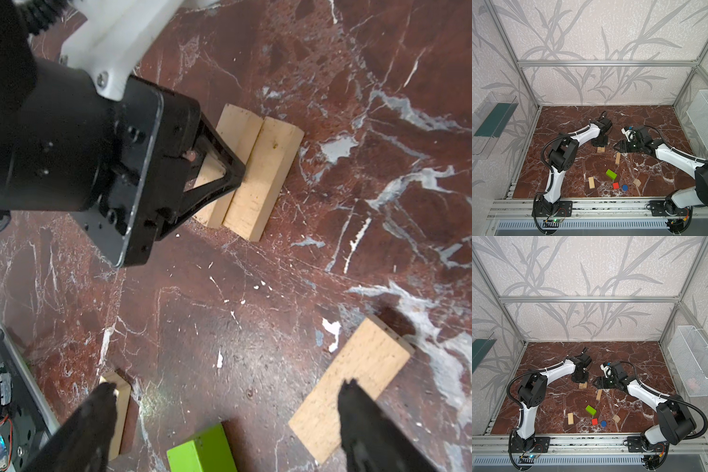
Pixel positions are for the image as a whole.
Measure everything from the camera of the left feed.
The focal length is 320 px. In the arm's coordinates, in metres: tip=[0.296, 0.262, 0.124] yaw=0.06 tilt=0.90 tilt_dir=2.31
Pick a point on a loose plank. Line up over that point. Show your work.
Loose plank: pixel (362, 355)
Spot straight below the gripper: (345, 338)
Error right in the picture ~ 0.013 m
Error up in the picture ~ -0.004 m
Picture right, in the arm's axes = (cos(yaw), sin(yaw)) = (cos(0.06), sin(0.06)) = (0.998, 0.060)
Picture up, in the arm's axes = (-sin(yaw), cos(yaw)) = (-0.060, 0.998)
Move = error right * picture right + error up * picture up = 0.013 * (0.998, 0.060) + (-0.004) * (-0.060, 0.998) = (0.013, -0.003) m
Goal = tip + move = (0.296, 0.262) + (0.013, -0.003) = (0.309, 0.259) m
Distance to move = sqrt(0.013**2 + (-0.003)**2) = 0.013 m
Lined up to begin with (within 0.02 m)? 0.013 < 0.02, so yes
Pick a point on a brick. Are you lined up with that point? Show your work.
Brick: pixel (202, 460)
Spot straight below the gripper: (345, 338)
Error right in the picture ~ -0.086 m
Error up in the picture ~ -0.073 m
Picture right, in the arm's axes = (cos(yaw), sin(yaw)) = (cos(0.06), sin(0.06)) = (0.998, 0.060)
Picture up, in the arm's axes = (-sin(yaw), cos(yaw)) = (-0.060, 0.998)
Move = error right * picture right + error up * picture up = -0.086 * (0.998, 0.060) + (-0.073) * (-0.060, 0.998) = (-0.081, -0.078) m
Goal = tip + move = (0.296, 0.262) + (-0.081, -0.078) = (0.215, 0.184) m
Distance to move = sqrt((-0.081)**2 + (-0.078)**2) = 0.112 m
Lined up (within 0.02 m)? 0.112 >= 0.02, so no
